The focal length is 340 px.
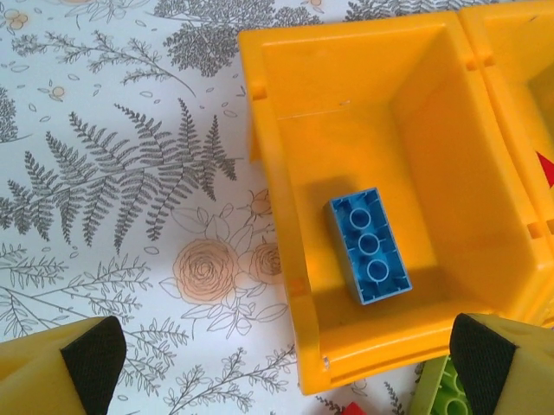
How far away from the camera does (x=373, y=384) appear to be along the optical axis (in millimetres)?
204

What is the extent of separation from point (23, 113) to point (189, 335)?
0.184m

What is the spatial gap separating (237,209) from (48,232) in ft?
0.387

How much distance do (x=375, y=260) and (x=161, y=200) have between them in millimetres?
139

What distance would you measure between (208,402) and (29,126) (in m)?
0.210

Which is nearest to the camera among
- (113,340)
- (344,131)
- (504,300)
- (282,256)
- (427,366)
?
(113,340)

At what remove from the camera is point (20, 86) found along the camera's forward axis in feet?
0.748

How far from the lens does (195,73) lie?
24.3 cm

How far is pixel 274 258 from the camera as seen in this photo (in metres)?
0.216

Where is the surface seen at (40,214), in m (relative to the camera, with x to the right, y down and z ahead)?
(-0.150, 0.004, 0.209)

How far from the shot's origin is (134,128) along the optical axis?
0.229 m

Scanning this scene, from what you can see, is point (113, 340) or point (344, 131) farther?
point (344, 131)

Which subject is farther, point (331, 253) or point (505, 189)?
point (331, 253)

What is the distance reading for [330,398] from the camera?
0.656ft

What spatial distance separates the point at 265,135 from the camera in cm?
15.2

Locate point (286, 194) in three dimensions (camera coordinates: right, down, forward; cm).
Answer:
(0.3, -0.6, 14.6)

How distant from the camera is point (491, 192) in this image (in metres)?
0.163
